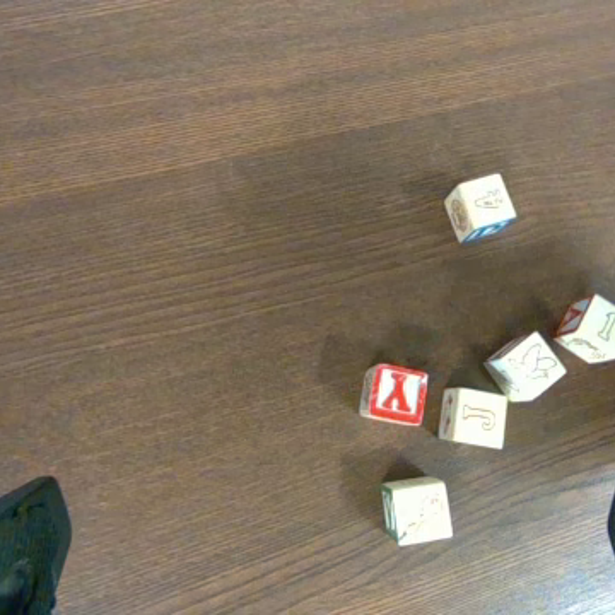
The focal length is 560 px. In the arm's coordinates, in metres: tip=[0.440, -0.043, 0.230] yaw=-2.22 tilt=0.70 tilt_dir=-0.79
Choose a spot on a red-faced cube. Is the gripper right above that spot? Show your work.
Red-faced cube: at (393, 398)
Spot straight below the gripper: (293, 457)
Offset right in the picture ≈ 0.054 m
Offset up in the picture ≈ 0.033 m
Picture right, in the arm's axes = (cos(yaw), sin(yaw)) = (cos(-2.22), sin(-2.22)) = (-0.605, -0.797)
Picture up, in the arm's axes = (-sin(yaw), cos(yaw)) = (0.797, -0.605)
Move = offset right · picture right + offset up · picture up = 0.054 · (-0.605, -0.797) + 0.033 · (0.797, -0.605) = (-0.006, -0.063) m
Target = tip + move = (0.440, -0.043) + (-0.006, -0.063) = (0.434, -0.106) m
Distance to move = √((-0.006)² + (-0.063)²) = 0.063 m
Lined up (within 0.02 m)? 0.063 ≥ 0.02, so no
